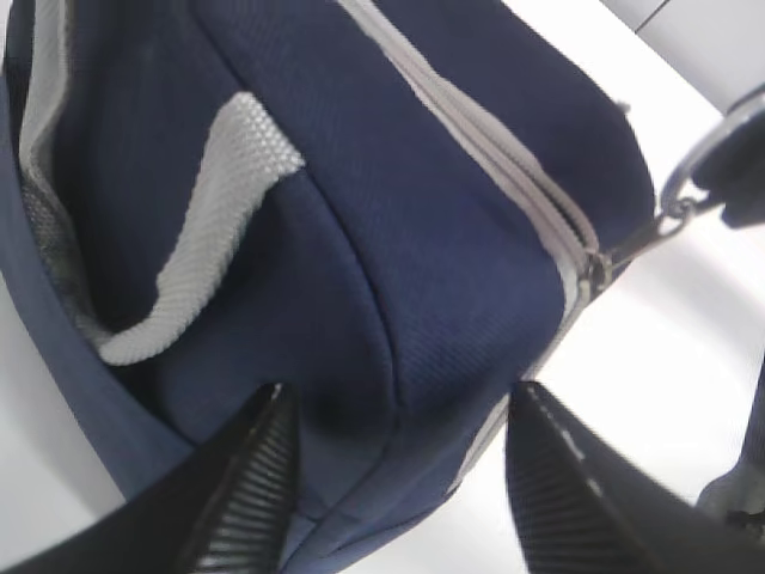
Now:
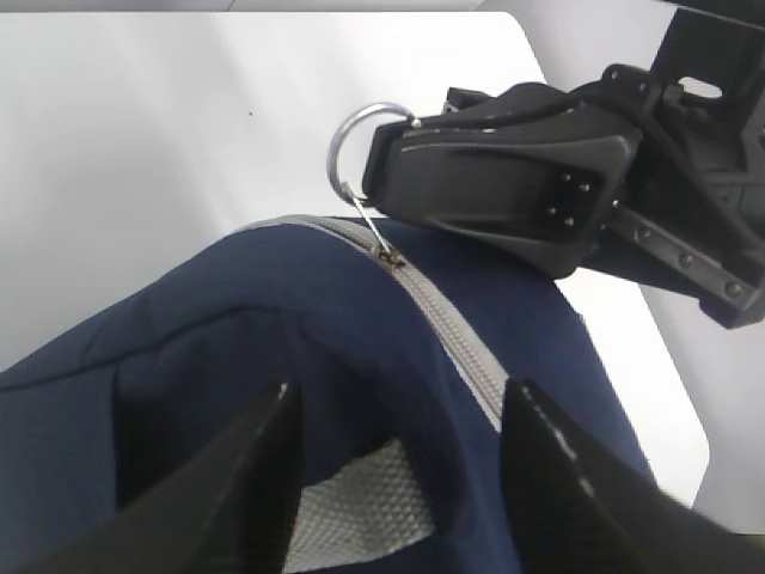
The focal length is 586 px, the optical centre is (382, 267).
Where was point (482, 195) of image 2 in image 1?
out of view
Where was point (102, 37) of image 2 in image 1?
out of view
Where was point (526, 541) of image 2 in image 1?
on the gripper
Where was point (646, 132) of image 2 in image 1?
out of view
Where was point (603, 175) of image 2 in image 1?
out of view
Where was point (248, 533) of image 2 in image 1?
on the gripper
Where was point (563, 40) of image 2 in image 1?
out of view
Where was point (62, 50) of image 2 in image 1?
out of view
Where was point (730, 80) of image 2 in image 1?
out of view
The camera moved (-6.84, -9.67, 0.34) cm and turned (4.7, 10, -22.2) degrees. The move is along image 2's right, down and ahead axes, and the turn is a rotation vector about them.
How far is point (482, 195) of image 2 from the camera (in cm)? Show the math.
In image 1: out of view, so can't triangulate
Depth by eye ≈ 17.0 cm
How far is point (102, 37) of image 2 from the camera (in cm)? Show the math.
In image 1: out of view, so can't triangulate
Depth by eye ≈ 33.6 cm
